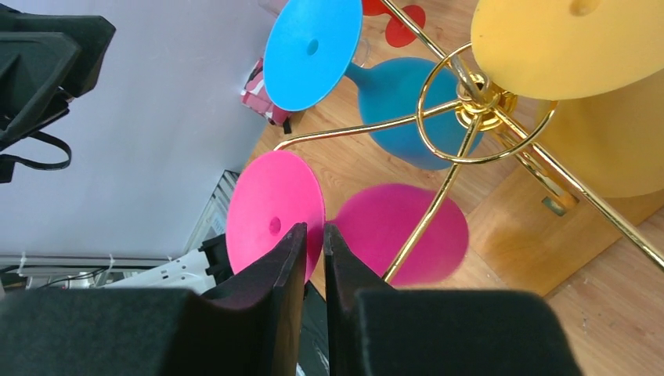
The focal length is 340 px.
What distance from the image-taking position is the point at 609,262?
34.2cm

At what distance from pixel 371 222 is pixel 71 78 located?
0.25 meters

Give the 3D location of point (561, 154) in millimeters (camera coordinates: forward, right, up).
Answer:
(192, 134, 18)

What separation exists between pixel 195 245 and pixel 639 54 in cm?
91.9

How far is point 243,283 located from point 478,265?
16.11 inches

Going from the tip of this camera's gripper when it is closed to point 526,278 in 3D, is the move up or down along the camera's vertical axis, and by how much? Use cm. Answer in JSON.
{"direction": "down", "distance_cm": 8.3}

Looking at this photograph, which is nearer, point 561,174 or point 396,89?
point 561,174

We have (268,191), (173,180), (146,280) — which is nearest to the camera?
(268,191)

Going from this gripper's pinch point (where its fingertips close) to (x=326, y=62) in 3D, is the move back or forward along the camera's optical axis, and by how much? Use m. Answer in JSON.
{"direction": "forward", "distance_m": 0.023}

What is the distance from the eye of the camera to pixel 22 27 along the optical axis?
235mm

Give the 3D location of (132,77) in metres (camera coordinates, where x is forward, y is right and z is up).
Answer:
(0.624, -0.366, 0.202)

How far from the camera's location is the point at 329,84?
0.17 metres

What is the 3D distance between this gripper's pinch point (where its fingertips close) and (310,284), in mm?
476

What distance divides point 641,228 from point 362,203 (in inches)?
12.12

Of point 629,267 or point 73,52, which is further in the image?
point 629,267

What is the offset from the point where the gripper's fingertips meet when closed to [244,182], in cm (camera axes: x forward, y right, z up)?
(3.3, -4.0, 2.2)

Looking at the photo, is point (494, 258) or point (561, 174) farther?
point (494, 258)

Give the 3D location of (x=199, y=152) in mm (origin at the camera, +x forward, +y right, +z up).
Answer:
(788, -304, 79)

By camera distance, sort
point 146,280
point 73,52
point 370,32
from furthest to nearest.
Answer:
point 370,32 → point 146,280 → point 73,52

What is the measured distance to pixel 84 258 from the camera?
0.75m

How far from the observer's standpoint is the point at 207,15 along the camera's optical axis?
0.64m

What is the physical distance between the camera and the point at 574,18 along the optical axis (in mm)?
117

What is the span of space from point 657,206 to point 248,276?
0.40m

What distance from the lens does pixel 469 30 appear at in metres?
0.49

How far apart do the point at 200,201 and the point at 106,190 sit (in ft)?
0.70

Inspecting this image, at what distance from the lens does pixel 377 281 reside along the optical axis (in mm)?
81

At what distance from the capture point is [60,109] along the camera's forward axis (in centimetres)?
26.1
